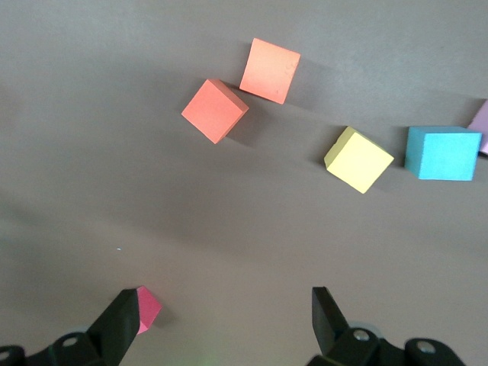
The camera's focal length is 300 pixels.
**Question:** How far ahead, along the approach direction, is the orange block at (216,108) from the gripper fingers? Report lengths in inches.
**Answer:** 9.5 in

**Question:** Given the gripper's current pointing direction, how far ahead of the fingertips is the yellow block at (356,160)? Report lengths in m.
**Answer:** 0.221 m

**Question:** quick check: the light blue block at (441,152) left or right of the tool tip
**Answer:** right

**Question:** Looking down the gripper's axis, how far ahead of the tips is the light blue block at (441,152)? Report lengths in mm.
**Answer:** 204 mm

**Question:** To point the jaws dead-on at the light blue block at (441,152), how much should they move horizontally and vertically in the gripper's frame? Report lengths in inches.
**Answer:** 10.0 in to the right and 3.0 in up

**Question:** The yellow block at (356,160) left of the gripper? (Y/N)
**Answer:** N

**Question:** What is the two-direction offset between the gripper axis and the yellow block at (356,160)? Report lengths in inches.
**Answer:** 6.1 in to the right and 2.6 in up

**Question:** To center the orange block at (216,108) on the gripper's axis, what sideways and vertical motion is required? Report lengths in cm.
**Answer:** 2.6 cm to the left and 13.2 cm up

